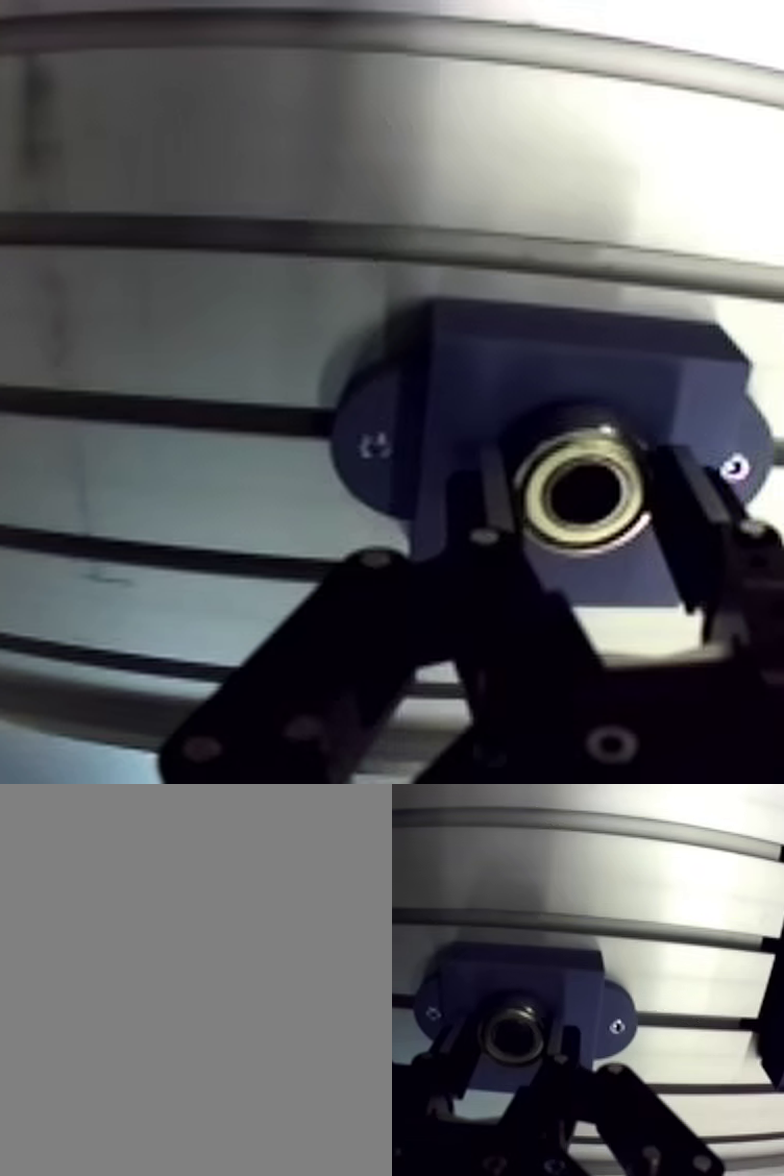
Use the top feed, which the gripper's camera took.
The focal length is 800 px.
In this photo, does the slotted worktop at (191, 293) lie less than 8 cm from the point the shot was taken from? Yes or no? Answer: no
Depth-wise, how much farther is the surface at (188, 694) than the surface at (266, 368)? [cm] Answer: 5.8
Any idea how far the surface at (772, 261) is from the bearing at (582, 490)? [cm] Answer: 7.7
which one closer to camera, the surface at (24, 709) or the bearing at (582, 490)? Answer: bearing at (582, 490)
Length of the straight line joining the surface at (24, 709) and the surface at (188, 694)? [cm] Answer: 6.8
